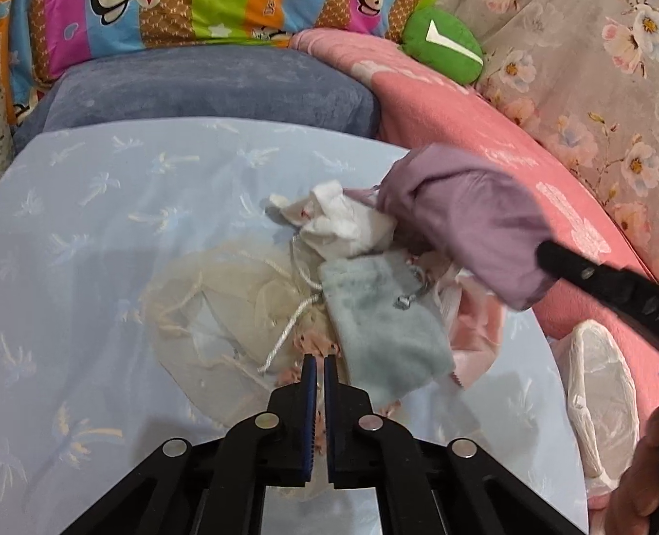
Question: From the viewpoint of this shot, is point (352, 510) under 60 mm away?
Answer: Nope.

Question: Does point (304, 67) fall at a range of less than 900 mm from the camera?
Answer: Yep.

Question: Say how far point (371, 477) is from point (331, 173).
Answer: Roughly 307 mm in a straight line.

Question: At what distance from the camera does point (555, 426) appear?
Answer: Its depth is about 207 mm.

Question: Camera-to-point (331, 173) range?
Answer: I'd say 324 mm.

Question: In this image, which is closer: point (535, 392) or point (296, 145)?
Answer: Going with point (535, 392).

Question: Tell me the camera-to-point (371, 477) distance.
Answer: I'd estimate 60 mm.

